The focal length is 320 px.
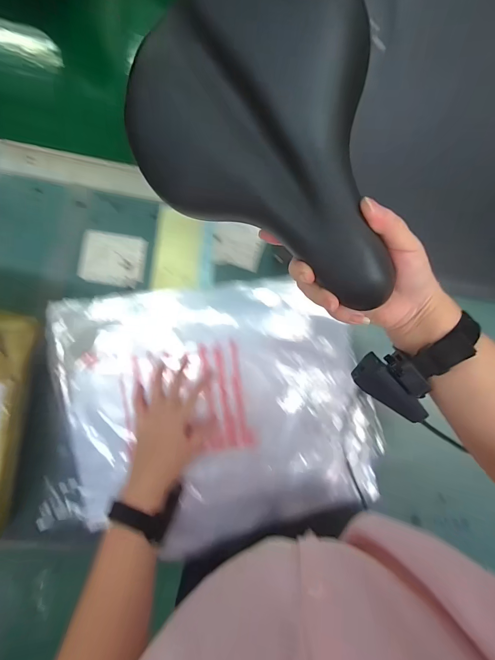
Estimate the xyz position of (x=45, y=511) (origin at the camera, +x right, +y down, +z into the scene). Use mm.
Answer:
(-273, 246, 434)

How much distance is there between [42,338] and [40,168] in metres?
0.23

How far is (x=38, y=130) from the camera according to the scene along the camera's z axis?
56.3 cm

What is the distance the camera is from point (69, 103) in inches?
22.63

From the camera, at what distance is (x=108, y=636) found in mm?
324

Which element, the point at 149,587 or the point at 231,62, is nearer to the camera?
the point at 231,62

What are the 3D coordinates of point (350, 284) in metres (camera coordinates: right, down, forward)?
(0.078, -0.035, 0.243)

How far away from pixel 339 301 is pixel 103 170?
1.381ft

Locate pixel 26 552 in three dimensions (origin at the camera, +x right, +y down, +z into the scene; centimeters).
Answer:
(-96.8, 97.2, 140.5)

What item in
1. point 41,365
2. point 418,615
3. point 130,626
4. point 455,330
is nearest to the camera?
point 418,615

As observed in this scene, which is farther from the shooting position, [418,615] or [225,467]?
[225,467]

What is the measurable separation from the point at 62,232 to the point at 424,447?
0.64 meters

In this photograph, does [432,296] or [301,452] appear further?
[301,452]

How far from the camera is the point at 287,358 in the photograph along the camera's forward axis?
0.46m

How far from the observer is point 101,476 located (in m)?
0.45

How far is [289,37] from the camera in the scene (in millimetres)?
201

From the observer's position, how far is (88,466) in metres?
0.45

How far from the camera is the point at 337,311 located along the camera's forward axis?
0.855 feet

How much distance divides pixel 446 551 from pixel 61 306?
48.4 cm

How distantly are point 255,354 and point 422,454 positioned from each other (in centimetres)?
33.1

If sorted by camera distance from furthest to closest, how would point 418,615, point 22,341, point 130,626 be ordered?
point 22,341 > point 130,626 > point 418,615

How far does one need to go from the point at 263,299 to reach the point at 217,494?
0.30 metres

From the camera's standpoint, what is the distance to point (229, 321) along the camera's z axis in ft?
1.49
